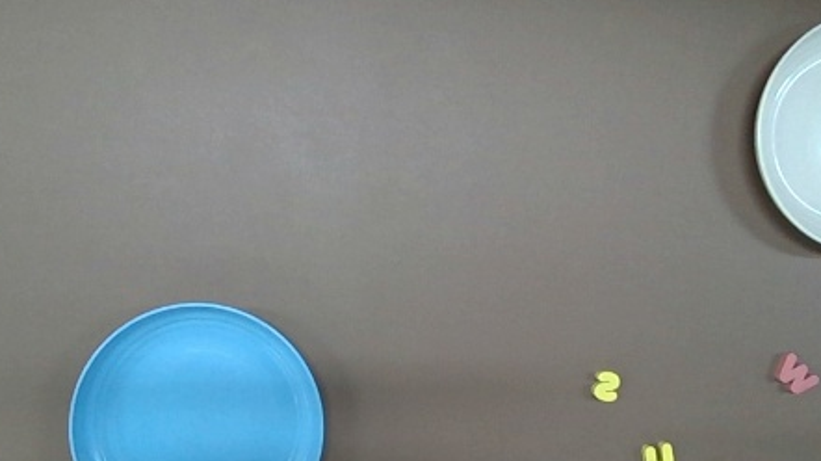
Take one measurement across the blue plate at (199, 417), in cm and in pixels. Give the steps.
Real size ≈ 19.7 cm
Edges: (71, 427), (322, 427)
Size in pixels = 322 − 71 = 251 px
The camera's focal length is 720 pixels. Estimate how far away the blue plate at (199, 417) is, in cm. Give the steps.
Distance = focal length × real size / size in pixels = 720 × 19.7 / 251 = 56.5 cm
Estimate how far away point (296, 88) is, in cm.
57.9
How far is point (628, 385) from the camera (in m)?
0.601
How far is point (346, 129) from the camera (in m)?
0.582
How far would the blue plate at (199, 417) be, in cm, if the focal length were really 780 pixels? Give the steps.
Distance = focal length × real size / size in pixels = 780 × 19.7 / 251 = 61.2 cm
